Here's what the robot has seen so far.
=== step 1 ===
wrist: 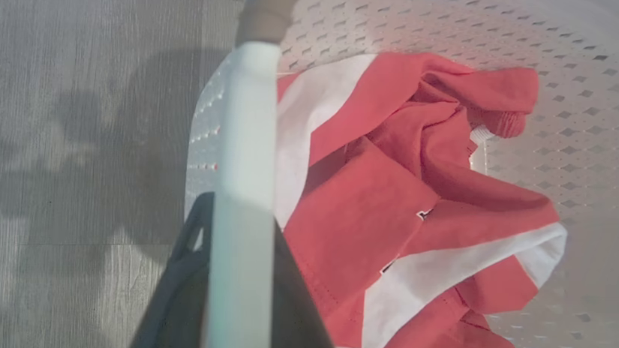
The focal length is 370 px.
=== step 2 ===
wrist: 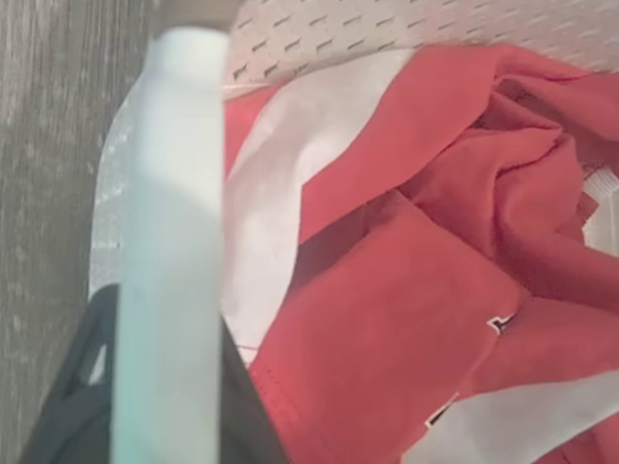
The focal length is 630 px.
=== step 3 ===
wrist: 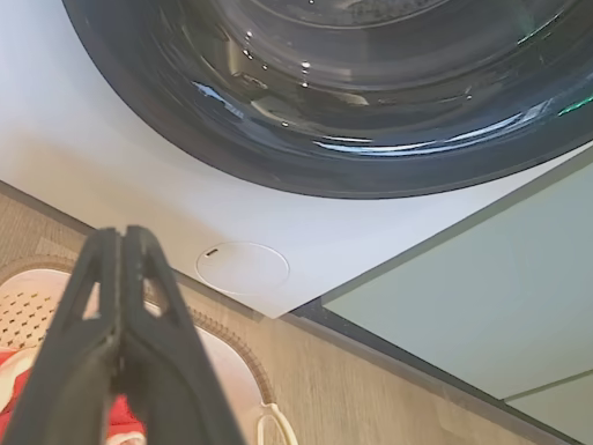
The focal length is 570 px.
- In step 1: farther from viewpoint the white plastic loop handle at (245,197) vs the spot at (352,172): the spot at (352,172)
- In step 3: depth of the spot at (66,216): 65.1 centimetres
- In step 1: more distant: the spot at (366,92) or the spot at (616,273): the spot at (616,273)
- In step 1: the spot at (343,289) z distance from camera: 18.7 centimetres
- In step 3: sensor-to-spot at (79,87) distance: 48.1 centimetres
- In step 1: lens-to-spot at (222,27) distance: 44.1 centimetres
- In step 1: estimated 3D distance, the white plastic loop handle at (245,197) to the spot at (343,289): 13.2 centimetres
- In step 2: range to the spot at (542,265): 21.0 centimetres
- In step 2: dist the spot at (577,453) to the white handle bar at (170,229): 19.1 centimetres
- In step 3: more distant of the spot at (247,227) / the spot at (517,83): the spot at (247,227)
